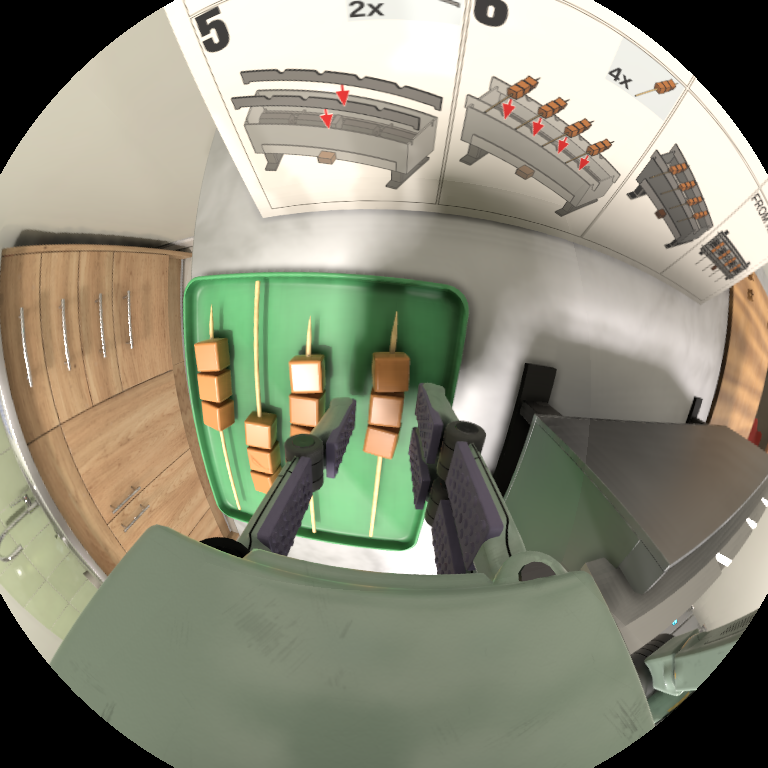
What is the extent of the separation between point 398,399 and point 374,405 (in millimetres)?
14

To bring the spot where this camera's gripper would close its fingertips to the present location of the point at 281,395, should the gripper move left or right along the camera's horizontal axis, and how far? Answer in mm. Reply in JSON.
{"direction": "left", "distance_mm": 71}

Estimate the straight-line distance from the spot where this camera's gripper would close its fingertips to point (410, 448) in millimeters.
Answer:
28

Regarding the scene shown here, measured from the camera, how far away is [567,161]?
7.4 centimetres

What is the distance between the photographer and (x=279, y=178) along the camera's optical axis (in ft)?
0.346

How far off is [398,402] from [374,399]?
1.4 cm

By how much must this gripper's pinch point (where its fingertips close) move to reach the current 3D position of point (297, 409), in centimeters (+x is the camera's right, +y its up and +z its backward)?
(-5.2, 0.8, -2.6)

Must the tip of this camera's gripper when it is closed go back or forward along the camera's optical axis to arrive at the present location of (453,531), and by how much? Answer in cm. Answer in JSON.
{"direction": "back", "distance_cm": 5.3}

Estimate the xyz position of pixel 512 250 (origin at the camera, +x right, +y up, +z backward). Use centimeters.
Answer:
(8.2, 8.5, -14.0)

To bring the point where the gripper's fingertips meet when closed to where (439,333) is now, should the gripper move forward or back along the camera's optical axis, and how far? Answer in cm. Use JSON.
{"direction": "forward", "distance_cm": 2.9}

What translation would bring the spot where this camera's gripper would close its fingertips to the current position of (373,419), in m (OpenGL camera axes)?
(-0.006, 0.003, -0.026)

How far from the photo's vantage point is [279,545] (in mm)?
56

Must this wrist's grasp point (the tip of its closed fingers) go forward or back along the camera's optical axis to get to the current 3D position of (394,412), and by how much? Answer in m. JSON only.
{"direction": "forward", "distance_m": 0.024}

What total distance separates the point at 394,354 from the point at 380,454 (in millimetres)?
63

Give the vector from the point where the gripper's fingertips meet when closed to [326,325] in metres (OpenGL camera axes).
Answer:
(-0.035, 0.060, -0.030)

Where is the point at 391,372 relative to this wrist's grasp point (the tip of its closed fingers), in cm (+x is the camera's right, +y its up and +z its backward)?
(0.5, 3.0, -1.6)

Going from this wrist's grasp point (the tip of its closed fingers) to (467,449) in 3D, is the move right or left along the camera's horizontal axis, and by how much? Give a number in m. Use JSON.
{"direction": "right", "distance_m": 0.026}

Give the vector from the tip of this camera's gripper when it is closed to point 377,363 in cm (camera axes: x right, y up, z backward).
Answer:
(-0.3, 3.5, -1.4)

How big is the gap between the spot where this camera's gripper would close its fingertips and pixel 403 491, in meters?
0.092

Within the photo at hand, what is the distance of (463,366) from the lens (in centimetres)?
16.5
